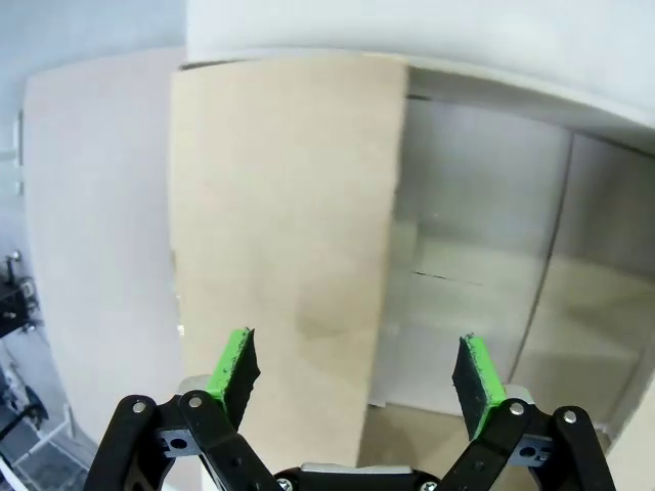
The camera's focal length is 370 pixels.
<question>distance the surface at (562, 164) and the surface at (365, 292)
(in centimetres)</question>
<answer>18.0 centimeters.</answer>
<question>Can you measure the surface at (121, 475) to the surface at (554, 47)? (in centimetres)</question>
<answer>19.5 centimeters.</answer>
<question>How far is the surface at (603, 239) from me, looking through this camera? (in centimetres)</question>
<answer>21.6 centimeters.</answer>
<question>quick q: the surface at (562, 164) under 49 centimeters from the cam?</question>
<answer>Yes.</answer>
